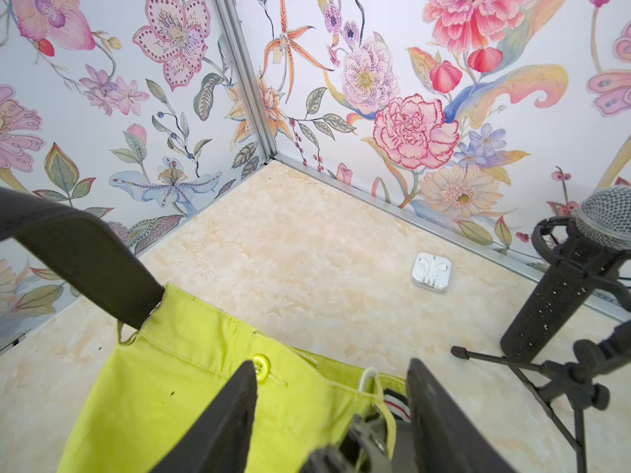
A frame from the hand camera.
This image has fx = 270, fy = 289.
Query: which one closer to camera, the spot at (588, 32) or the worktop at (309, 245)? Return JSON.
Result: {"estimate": "spot at (588, 32)"}
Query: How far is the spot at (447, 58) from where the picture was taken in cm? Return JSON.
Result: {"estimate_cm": 33.9}
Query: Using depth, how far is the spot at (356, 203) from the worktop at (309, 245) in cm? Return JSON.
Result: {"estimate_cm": 14.2}
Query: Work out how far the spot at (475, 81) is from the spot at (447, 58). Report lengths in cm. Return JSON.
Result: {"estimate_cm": 4.8}
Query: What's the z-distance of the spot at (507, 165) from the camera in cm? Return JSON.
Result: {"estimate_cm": 36.5}
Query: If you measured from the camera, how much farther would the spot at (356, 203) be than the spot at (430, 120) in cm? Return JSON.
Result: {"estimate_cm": 17.6}
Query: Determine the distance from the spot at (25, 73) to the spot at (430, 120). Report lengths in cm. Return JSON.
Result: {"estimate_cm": 64.0}
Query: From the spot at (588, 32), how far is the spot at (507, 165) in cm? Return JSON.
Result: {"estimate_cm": 15.5}
